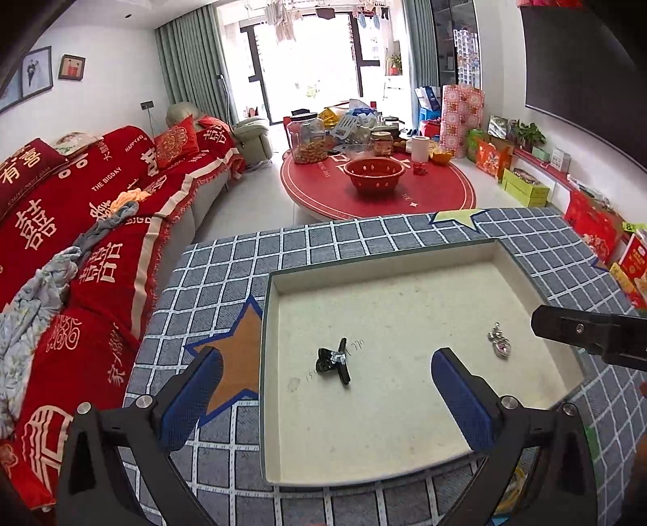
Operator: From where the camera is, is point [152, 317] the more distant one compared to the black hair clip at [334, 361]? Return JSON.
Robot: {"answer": true}
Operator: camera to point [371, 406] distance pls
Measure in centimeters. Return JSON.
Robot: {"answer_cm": 18.4}
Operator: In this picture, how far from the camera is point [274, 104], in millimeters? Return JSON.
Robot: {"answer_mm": 3610}
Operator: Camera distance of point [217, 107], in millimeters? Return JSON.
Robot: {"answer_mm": 2314}
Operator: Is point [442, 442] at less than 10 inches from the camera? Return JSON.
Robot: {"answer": true}
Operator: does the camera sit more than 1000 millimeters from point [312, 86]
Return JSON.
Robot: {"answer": true}
